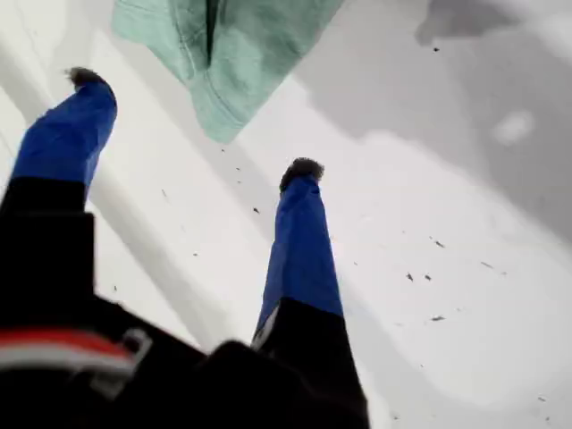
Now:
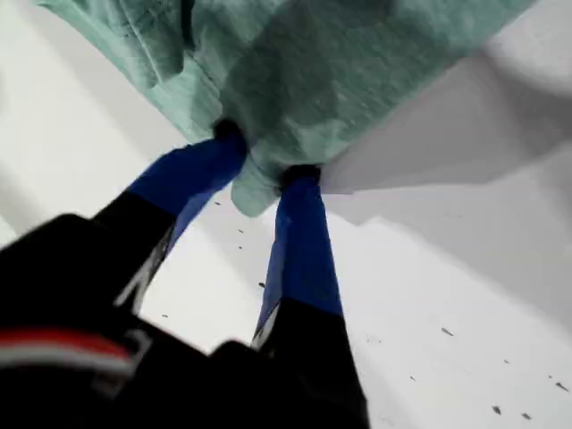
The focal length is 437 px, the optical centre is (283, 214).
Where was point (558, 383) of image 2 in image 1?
[484, 266]
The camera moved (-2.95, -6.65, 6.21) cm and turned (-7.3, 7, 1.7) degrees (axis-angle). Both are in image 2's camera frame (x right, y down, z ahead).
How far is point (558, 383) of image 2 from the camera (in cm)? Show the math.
Match in image 1: (484, 266)
Lens distortion: small
With the camera's turn undone = (484, 266) rotated by (7.3, -7, -1.7) degrees = (422, 204)
Shift in y = 204 − 383 = -179 px
Pixels from centre = 204 − 214 = -10 px
Depth = (focal length × move down − pixels from centre × move ahead) ÷ shift = (437 × (-6.65) − (-10) × 6.21) ÷ (-179) = (-2906.05 − (-62.1)) ÷ (-179) = -2843.95 ÷ (-179) = 15.9 cm
